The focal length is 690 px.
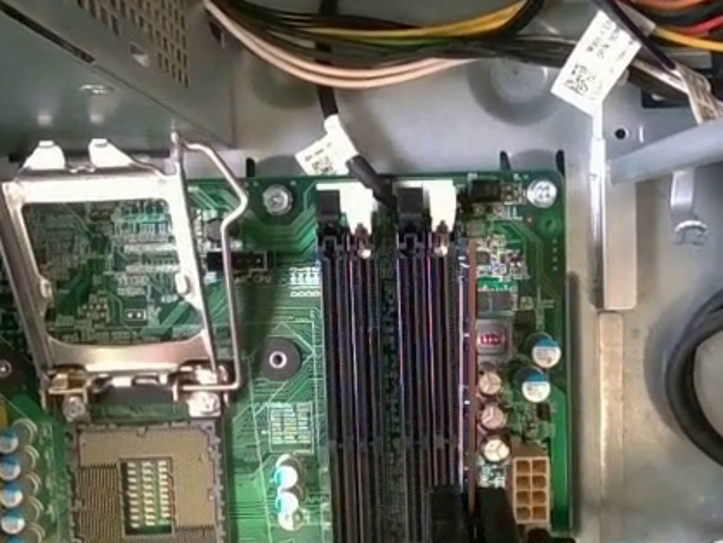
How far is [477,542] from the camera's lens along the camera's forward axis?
5.21 inches

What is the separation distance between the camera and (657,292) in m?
0.198

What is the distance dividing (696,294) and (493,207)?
7.0 cm

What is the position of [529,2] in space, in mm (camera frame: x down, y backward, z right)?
(-70, -177, 44)

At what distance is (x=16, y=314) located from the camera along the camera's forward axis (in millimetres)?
193

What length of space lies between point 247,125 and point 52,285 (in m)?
0.068

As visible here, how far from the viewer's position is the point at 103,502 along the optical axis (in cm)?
19.1

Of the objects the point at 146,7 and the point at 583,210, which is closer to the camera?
the point at 146,7

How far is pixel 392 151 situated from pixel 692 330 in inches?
4.00

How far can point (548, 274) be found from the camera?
18.6cm

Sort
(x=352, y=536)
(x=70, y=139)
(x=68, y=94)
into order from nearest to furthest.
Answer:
(x=68, y=94) → (x=70, y=139) → (x=352, y=536)

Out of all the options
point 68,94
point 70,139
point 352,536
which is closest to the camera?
point 68,94

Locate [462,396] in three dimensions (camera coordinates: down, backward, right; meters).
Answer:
(0.033, -0.180, 0.027)

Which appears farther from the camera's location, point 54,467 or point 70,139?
point 54,467

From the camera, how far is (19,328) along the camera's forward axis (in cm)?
19.3

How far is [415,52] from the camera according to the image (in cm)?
18.5

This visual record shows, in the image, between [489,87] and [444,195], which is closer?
[444,195]

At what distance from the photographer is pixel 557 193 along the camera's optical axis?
7.29 inches

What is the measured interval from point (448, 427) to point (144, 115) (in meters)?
0.106

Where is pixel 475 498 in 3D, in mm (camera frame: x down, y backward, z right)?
(52, -153, 26)

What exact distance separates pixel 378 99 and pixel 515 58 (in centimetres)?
4.0

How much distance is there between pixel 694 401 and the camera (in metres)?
0.195
